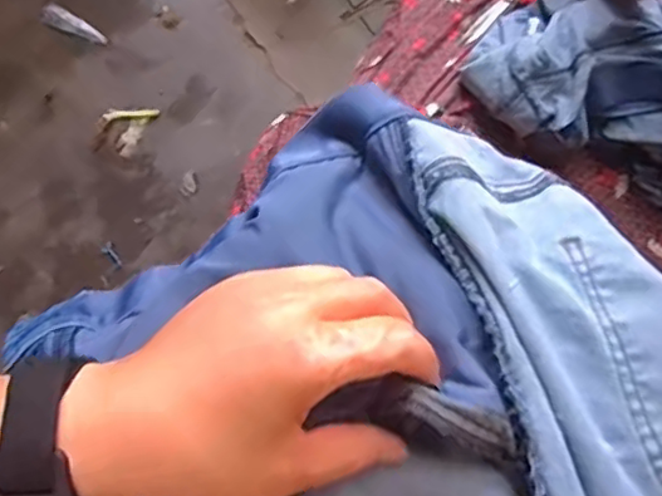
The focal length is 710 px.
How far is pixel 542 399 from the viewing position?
31.7 cm

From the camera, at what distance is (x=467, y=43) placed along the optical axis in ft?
3.29

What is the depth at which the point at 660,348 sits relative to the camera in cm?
33.2

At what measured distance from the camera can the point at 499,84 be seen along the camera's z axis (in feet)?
3.03

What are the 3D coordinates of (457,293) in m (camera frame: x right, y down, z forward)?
(0.058, 0.020, 0.338)

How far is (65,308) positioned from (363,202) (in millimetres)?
213

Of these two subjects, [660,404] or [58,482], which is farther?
[660,404]

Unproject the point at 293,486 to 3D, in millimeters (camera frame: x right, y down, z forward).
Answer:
(-16, 93, 284)

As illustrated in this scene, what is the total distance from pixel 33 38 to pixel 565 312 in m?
0.82

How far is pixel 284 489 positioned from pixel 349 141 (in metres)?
0.21

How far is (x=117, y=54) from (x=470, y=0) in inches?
19.98

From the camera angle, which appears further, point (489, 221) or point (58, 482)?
point (489, 221)

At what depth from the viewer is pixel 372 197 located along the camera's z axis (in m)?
0.39

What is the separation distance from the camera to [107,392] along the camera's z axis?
27.9 centimetres

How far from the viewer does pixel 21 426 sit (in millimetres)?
264

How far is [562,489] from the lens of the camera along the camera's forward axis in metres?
0.31

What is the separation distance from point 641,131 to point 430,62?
286mm

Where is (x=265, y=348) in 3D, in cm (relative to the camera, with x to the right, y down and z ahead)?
(-2.5, 3.7, 26.7)

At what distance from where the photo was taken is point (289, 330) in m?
0.27

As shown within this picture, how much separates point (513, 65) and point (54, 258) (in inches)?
24.75
